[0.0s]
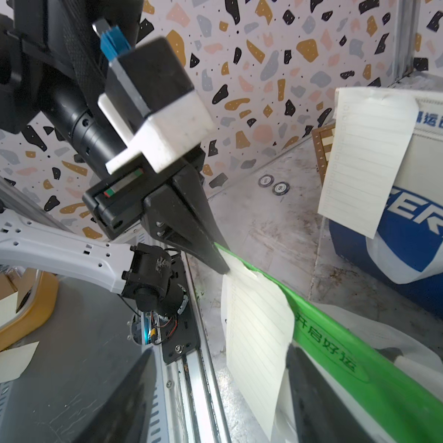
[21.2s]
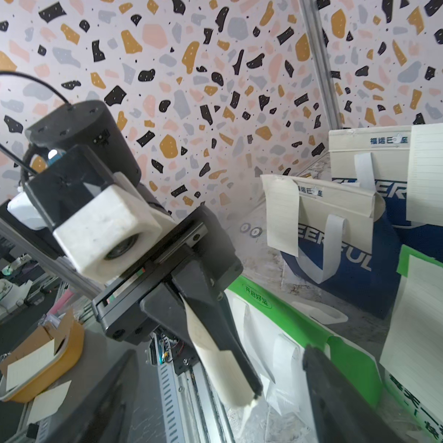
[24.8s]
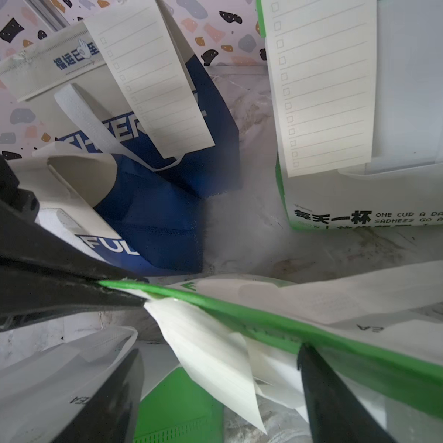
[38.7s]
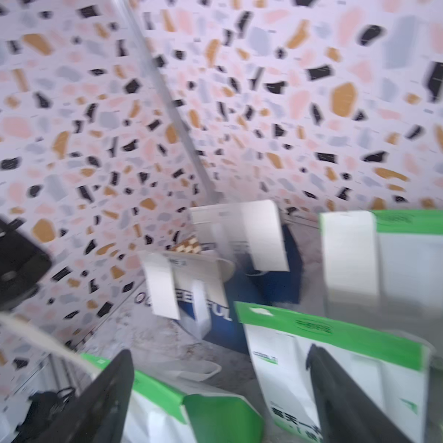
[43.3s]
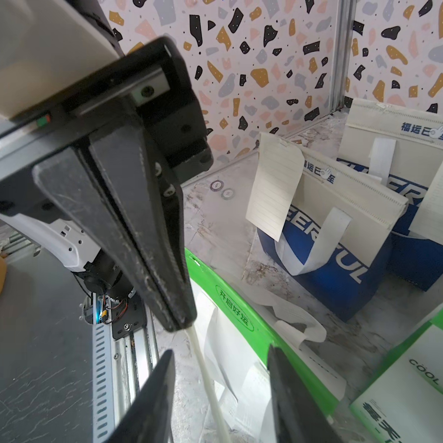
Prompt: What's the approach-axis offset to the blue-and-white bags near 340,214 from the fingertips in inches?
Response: 7.8 inches

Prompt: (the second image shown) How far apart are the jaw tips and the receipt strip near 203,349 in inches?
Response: 1.7 inches

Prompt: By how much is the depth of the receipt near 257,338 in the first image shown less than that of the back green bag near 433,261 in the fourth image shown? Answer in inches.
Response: 5.7 inches

